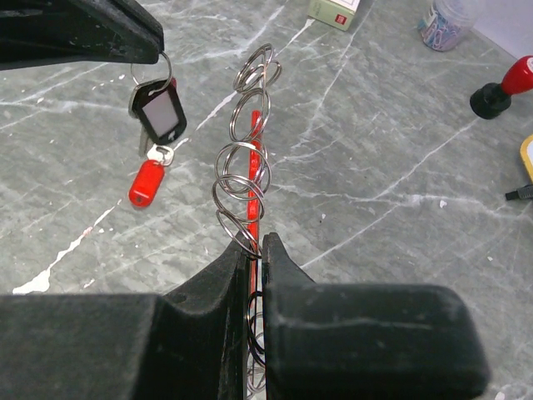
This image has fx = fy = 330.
Looking at the gripper camera image, is the red tag near (x=146, y=182) wider than 0.94 centimeters?
A: No
B: Yes
Answer: B
To get to the black tag near (x=158, y=108), which way along the depth axis does the red tag near (x=146, y=182) move, closer to the camera or farther from it?
A: closer
B: farther
Answer: A
The red tag near (x=146, y=182) won't move. To reach it, does the black tag near (x=158, y=108) go up or down in the image?
A: down
B: up
Answer: A
For the black tag near (x=158, y=108) to end up horizontally centred in the image, which way sideways does it need to move?
A: right
B: left
Answer: A
